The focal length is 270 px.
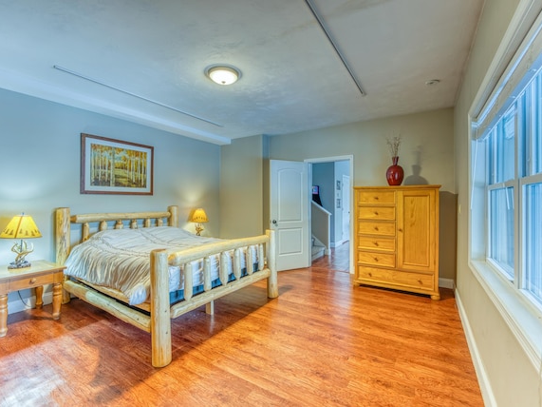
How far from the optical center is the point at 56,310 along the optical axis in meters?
2.72

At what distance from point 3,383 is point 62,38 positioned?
97.5 inches

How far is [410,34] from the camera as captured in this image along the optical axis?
2.02m

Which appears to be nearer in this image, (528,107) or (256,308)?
(528,107)

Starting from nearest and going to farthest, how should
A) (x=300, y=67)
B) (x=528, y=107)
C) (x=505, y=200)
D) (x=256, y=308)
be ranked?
(x=528, y=107), (x=505, y=200), (x=300, y=67), (x=256, y=308)

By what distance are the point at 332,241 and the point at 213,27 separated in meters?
5.76

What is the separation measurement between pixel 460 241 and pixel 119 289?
3464 millimetres

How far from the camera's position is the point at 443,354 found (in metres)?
2.06

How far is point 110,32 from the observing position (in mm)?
1987

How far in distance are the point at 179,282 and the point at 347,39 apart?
2.38m

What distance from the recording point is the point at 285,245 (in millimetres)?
4621

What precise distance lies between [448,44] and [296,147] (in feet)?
9.50

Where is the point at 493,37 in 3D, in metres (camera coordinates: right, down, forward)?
(1.24, -0.93, 1.49)

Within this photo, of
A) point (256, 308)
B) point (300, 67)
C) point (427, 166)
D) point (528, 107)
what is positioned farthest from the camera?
point (427, 166)

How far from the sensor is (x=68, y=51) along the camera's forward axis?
223 cm

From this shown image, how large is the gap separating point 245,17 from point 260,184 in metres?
3.23

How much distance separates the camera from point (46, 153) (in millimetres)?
3061

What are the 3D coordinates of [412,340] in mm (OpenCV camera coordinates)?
(1202, 1166, 2268)

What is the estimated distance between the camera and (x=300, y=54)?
2280 mm

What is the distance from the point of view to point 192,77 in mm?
2679

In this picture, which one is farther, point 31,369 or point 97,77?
point 97,77

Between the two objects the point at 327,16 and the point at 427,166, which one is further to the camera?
the point at 427,166

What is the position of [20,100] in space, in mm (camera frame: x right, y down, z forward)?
(-2690, -1106, 2870)
